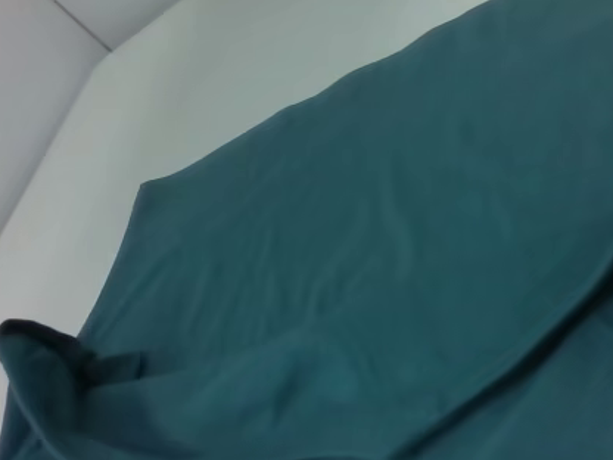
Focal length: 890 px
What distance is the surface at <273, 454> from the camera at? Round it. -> I'd estimate 45 cm.
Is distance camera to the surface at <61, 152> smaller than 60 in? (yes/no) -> Yes
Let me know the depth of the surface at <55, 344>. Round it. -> 62 cm, roughly.
